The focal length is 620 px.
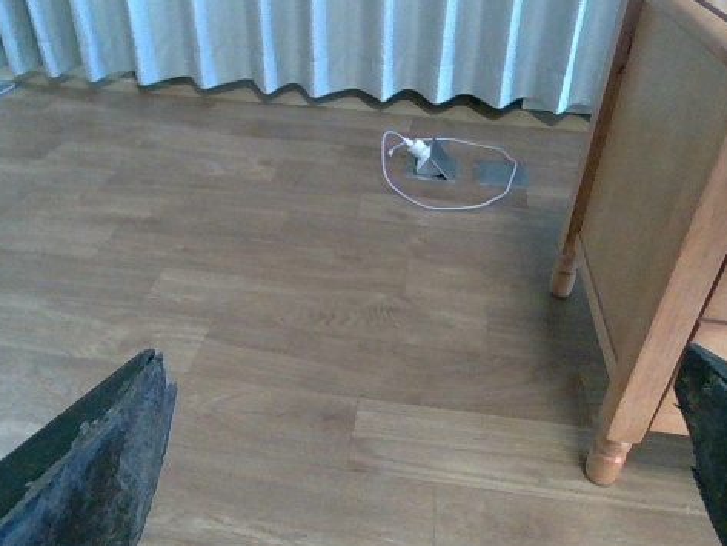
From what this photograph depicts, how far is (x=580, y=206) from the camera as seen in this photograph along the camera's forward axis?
91.9 cm

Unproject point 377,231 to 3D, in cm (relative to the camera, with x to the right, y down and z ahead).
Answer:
(2.6, -8.0, 117.6)

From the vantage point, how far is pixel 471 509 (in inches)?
27.55

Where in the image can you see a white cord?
(420, 151)

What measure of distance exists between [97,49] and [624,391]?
1612mm

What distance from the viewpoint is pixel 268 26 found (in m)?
1.57

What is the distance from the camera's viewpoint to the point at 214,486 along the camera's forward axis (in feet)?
2.33

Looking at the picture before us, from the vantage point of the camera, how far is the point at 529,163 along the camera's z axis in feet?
4.74

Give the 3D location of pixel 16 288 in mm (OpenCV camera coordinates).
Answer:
(-568, 25, 991)

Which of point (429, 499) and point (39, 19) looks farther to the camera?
point (39, 19)

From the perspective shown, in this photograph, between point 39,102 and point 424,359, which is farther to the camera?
point 39,102

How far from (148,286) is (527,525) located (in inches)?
26.69

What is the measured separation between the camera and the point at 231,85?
1755 millimetres

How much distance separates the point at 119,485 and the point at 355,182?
50.14 inches

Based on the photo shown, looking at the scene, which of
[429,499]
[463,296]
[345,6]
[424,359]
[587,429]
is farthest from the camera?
[345,6]

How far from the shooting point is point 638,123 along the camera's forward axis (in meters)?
0.68

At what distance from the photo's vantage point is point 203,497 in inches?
27.53

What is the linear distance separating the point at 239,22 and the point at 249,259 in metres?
0.83
